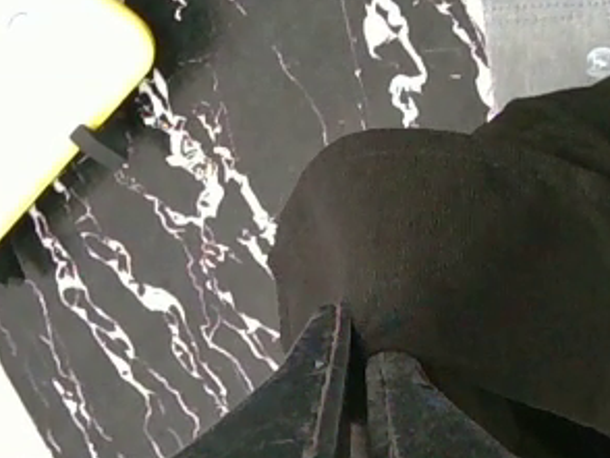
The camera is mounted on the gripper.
the surface at (254, 369) distance from lens - 456 mm
camera range to the surface at (501, 44) - 297 mm
the surface at (50, 392) depth value - 571 mm
depth of the surface at (121, 378) - 524 mm
